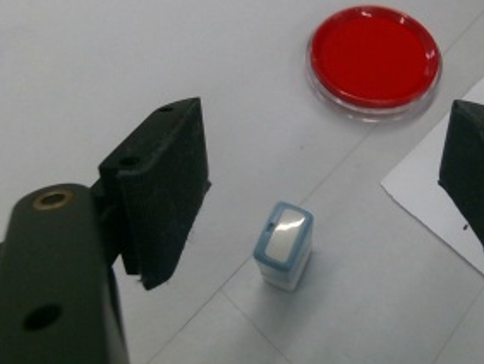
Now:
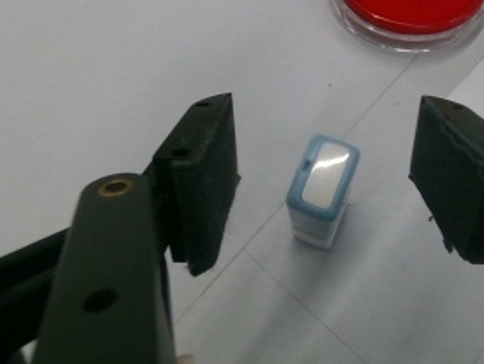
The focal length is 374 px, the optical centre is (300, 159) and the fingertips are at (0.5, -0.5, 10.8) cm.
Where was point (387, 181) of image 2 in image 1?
[346, 233]
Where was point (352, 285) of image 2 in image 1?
[312, 324]
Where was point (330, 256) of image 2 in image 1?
[295, 297]
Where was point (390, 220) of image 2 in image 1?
[347, 268]
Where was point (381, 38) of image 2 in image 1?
[346, 109]
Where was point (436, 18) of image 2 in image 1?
[393, 94]
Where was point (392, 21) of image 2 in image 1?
[355, 96]
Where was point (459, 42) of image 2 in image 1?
[412, 115]
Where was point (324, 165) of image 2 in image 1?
[283, 227]
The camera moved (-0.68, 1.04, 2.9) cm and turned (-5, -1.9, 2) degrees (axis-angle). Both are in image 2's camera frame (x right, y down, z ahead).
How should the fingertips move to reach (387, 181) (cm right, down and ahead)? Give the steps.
In image 1: (346, 233)
Lens distortion: small
Without the rotation = (346, 233) rotated by (5, 1.9, -2) degrees = (360, 198)
Disparity in x = 360 - 387 = -27 px
Pixels from centre = 360 - 300 = 60 px
Depth = (focal length × move right - pixels from centre × move ahead) / disparity = (374 × (-0.68) - 60 × 2.9) / (-27) = (-254.32 - 174) / (-27) = -428.32 / (-27) = 15.9 cm
Right of the camera = (x - centre x) × depth / focal length = (387 - 300) × 15.9 / 374 = 3.7 cm
Down from the camera = (y - centre y) × depth / focal length = (181 - 159) × 15.9 / 374 = 0.9 cm
Offset = (right, down, depth) - fingertips = (3.7, 0.9, 15.9) - (0.5, -0.5, 10.8) = (3.2, 1.4, 5.1) cm
Would closing now pinch that exact spot? no
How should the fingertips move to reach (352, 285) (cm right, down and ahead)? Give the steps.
In image 1: (312, 324)
Lens distortion: small
Without the rotation = (312, 324) rotated by (5, 1.9, -2) degrees = (329, 286)
Disparity in x = 329 - 352 = -23 px
Pixels from centre = 329 - 300 = 29 px
Depth = (focal length × move right - pixels from centre × move ahead) / disparity = (374 × (-0.68) - 29 × 2.9) / (-23) = (-254.32 - 84.1) / (-23) = -338.42 / (-23) = 14.7 cm
Right of the camera = (x - centre x) × depth / focal length = (352 - 300) × 14.7 / 374 = 2.0 cm
Down from the camera = (y - centre y) × depth / focal length = (285 - 159) × 14.7 / 374 = 5.0 cm
Offset = (right, down, depth) - fingertips = (2.0, 5.0, 14.7) - (0.5, -0.5, 10.8) = (1.5, 5.5, 3.9) cm
Would closing now pinch that exact spot? no
